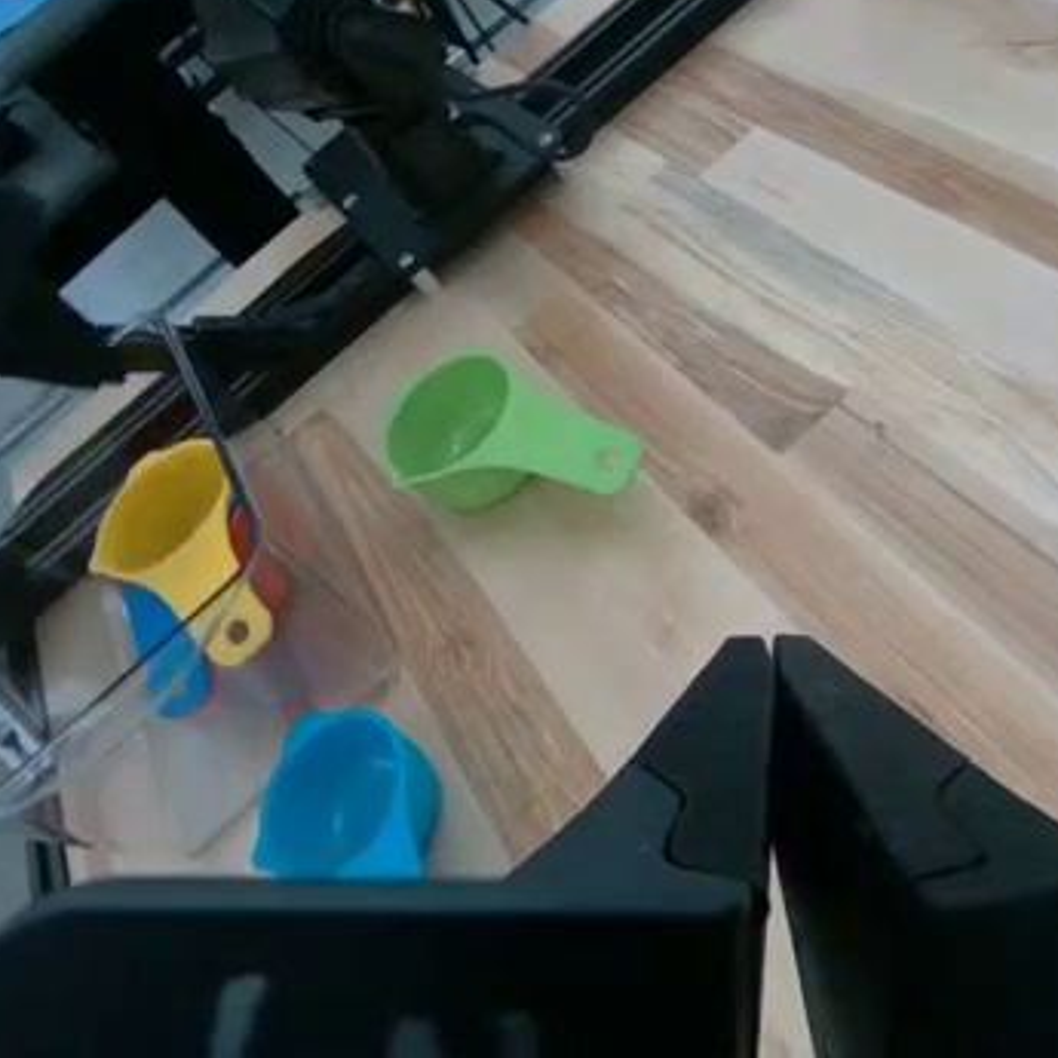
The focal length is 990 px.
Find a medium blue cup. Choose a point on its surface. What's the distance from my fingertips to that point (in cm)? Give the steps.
Where the fingertips would meet: pixel (772, 680), depth ≈ 10.9 cm
Medium blue cup: pixel (351, 786), depth ≈ 39.2 cm
Forward = object depth - fingertip depth = 39.2 - 10.9 = 28.3 cm
Right of the fingertips ≈ -14.0 cm
Down from the fingertips ≈ 9.1 cm
Total distance = √(forward² + right² + down²) = √(28.3² + (-14.0)² + 9.1²) = 32.9 cm
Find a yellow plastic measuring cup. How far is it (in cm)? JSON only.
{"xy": [148, 550], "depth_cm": 47.2}
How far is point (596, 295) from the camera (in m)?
0.518
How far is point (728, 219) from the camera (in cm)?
50.6
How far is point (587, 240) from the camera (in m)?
0.550
